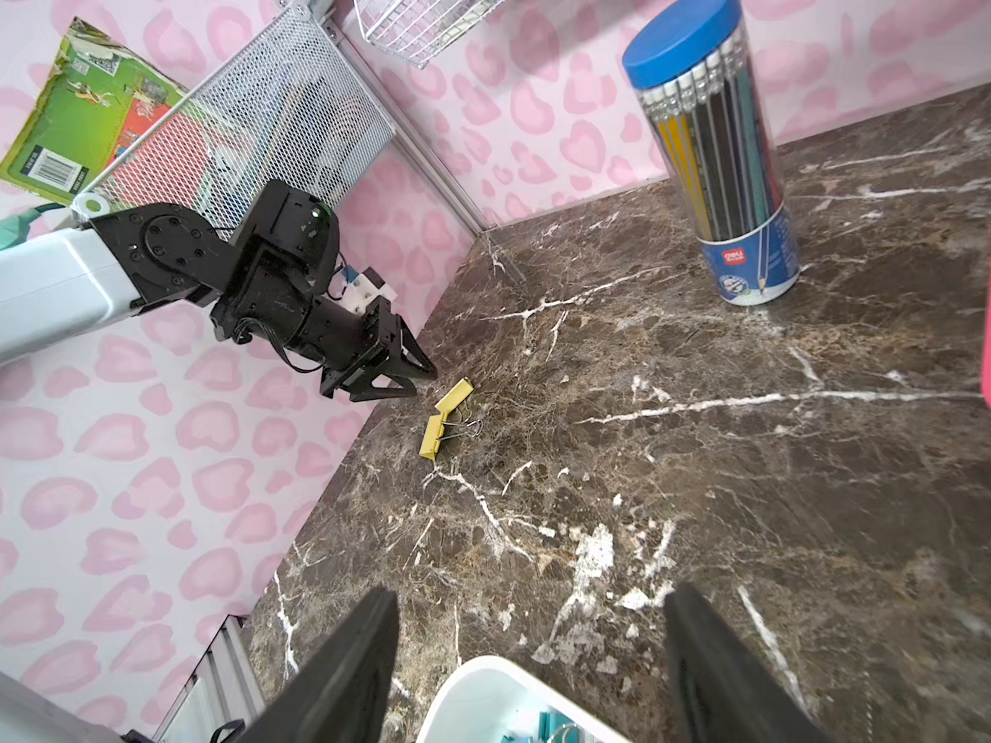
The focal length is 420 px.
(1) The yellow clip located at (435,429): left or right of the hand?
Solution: left
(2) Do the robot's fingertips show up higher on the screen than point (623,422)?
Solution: no
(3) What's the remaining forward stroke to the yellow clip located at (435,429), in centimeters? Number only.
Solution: 36.1
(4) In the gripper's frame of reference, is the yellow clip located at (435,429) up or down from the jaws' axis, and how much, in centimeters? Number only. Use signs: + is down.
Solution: 19.5
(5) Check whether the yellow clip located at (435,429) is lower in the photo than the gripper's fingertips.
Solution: no
